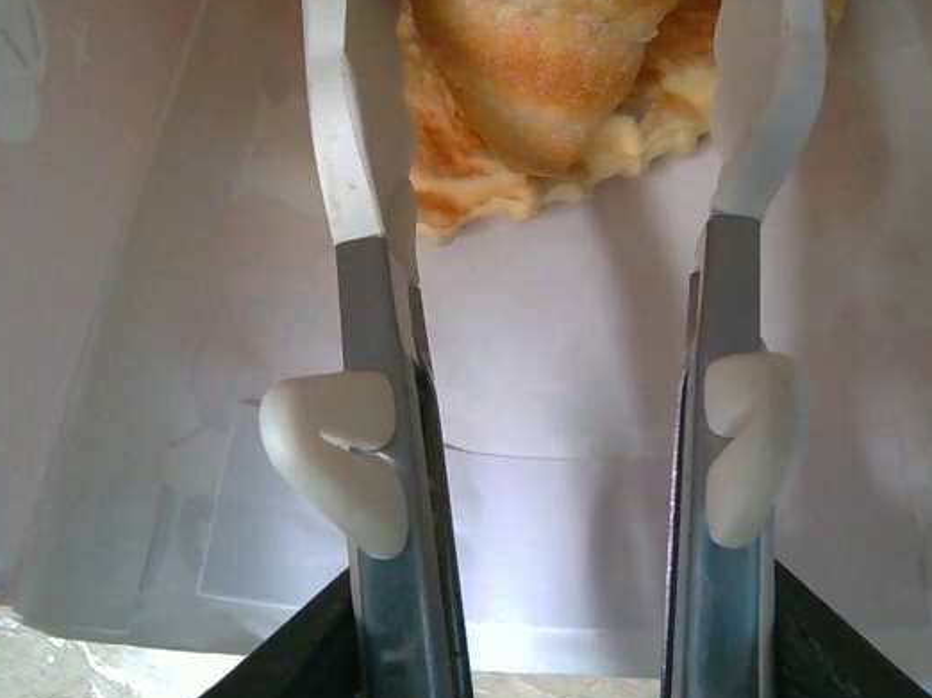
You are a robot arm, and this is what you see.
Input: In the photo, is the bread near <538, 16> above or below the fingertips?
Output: above
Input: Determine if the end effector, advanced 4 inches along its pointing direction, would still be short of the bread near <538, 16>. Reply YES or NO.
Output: NO
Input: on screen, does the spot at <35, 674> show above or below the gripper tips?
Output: below
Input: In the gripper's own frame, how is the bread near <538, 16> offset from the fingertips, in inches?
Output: left: 0.2; up: 2.7; forward: 2.4
